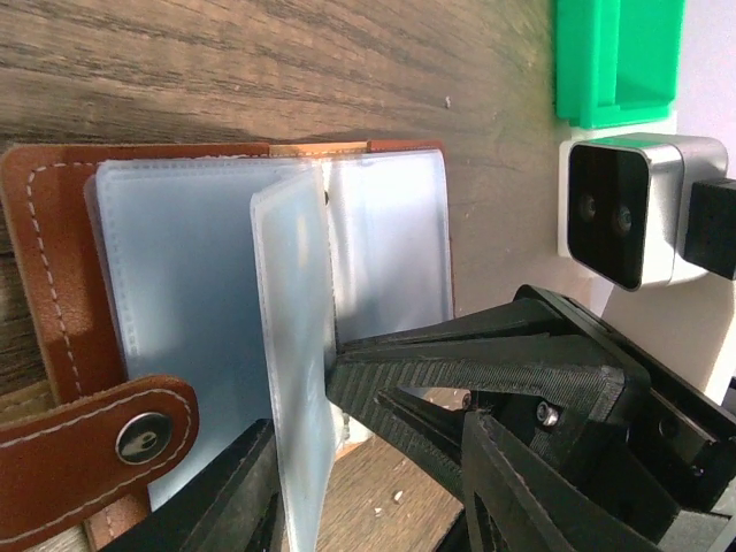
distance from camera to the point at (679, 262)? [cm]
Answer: 12.0
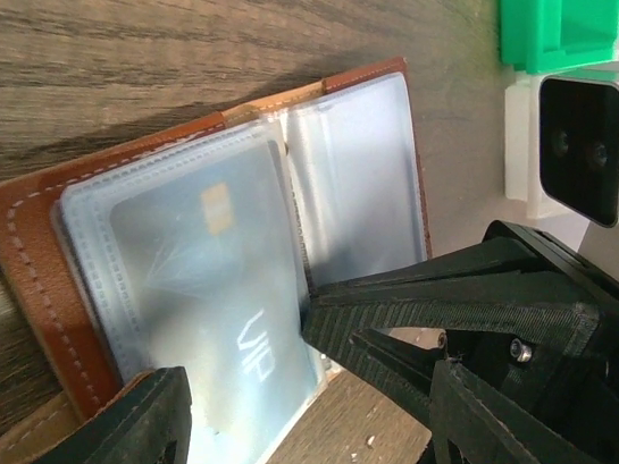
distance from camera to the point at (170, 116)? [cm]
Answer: 10.5
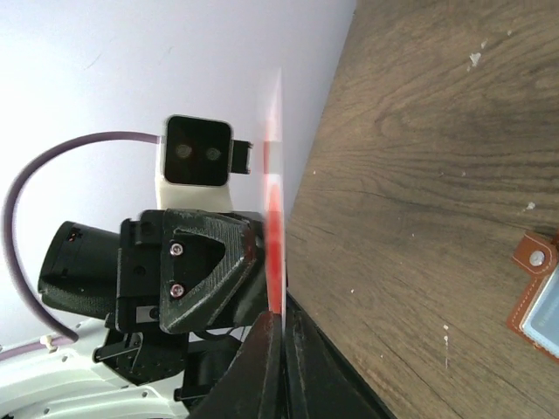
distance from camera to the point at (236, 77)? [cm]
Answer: 66.0
